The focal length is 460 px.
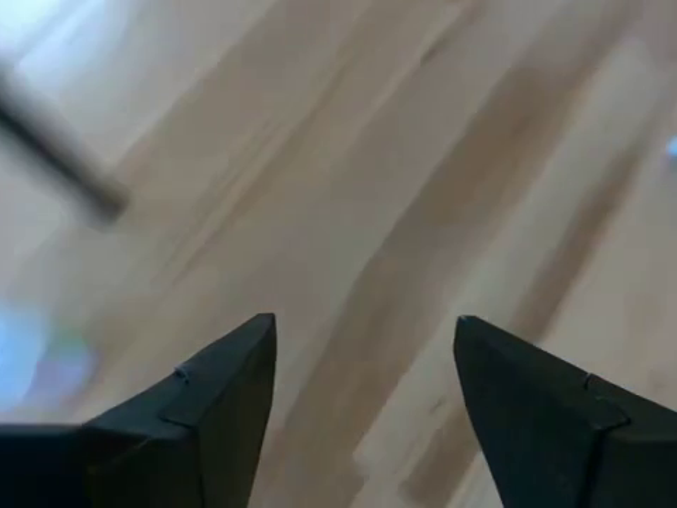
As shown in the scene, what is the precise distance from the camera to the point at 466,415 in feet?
0.66

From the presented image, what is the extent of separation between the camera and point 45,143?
0.546 ft

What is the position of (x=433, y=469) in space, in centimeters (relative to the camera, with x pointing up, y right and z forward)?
(-9.2, 4.1, 19.4)

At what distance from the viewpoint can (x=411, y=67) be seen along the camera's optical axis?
0.26 meters

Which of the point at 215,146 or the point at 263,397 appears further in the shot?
the point at 215,146

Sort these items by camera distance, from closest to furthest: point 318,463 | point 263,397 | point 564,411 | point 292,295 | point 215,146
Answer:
point 564,411 → point 263,397 → point 318,463 → point 292,295 → point 215,146

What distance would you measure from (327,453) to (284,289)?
0.07m

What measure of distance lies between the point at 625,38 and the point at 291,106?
0.668ft

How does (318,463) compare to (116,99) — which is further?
(116,99)

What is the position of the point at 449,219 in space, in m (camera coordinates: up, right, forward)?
(0.017, 0.055, 0.230)

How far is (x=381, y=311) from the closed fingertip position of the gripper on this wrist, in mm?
106

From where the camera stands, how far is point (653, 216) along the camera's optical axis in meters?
0.23

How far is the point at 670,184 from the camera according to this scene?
0.24 m

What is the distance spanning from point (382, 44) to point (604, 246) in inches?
6.38

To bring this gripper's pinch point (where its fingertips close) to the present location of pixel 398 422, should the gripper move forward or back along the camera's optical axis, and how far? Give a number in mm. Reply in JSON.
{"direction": "forward", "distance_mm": 90}

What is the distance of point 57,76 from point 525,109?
0.26 metres

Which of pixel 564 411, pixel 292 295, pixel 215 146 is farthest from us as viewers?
pixel 215 146

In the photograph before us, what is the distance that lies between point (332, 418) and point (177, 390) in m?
0.14

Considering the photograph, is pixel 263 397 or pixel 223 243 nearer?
pixel 263 397

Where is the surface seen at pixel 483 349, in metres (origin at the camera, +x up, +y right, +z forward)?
(-0.019, 0.029, 0.091)

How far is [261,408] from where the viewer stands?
90 millimetres

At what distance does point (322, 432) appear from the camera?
0.645 ft

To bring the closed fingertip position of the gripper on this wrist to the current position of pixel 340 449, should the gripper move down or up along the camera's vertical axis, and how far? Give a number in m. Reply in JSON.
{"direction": "down", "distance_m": 0.064}

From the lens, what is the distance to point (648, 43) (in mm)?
271

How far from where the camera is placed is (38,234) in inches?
8.56

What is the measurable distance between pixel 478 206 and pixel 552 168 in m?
0.05

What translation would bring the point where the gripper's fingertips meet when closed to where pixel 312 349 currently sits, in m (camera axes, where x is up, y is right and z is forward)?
(-0.023, -0.021, 0.098)
